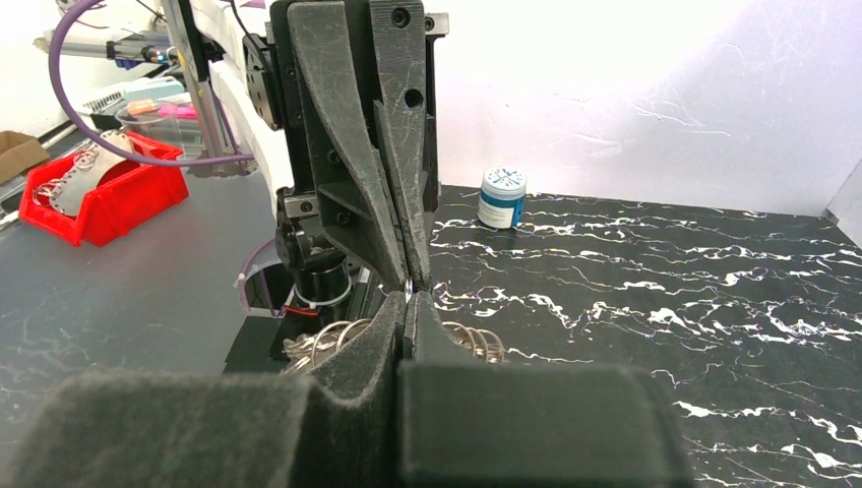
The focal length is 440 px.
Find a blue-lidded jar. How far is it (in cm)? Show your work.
Position in the image: (504, 182)
Endpoints: (495, 228), (508, 168)
Apparent size = √((508 - 495)² + (228 - 168)²) = 61 px
Physical size ≈ 8.8 cm
Distance = focal length · physical size / apparent size = 440 · 8.8 / 61 = 63.5 cm
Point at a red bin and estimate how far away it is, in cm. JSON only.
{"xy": [138, 190], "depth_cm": 60.2}
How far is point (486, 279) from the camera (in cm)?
56.6
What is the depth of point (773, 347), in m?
0.498
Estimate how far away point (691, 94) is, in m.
0.650
